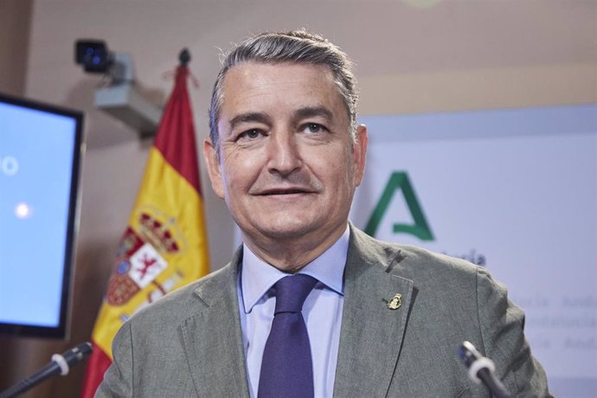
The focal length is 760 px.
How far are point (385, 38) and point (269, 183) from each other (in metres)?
2.12

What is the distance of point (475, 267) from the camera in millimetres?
1583

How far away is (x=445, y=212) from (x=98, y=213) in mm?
1625

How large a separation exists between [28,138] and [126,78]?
625 millimetres

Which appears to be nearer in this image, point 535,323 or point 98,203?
point 535,323

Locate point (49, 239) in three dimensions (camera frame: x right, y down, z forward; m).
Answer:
(-0.94, 0.15, 2.86)

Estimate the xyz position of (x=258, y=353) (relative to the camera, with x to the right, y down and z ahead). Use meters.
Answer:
(-0.08, 0.31, 1.52)

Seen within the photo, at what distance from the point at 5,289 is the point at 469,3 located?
227cm

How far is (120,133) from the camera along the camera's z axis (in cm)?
362

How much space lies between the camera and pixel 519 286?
116 inches

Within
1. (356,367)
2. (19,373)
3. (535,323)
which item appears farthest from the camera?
(19,373)

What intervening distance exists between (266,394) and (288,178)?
16.1 inches

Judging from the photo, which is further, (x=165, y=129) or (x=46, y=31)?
(x=46, y=31)

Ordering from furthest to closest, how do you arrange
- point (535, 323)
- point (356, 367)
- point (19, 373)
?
1. point (19, 373)
2. point (535, 323)
3. point (356, 367)

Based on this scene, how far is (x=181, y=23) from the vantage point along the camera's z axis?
367 centimetres

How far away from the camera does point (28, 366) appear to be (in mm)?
3451

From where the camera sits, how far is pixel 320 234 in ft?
5.14

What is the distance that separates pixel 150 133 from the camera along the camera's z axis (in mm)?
3584

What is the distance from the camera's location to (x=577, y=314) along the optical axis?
2.85 meters

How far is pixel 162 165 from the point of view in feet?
10.4

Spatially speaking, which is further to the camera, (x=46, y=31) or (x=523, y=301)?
(x=46, y=31)

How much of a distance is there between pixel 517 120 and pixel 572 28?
54 cm

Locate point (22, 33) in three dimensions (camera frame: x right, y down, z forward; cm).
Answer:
(-137, -82, 377)
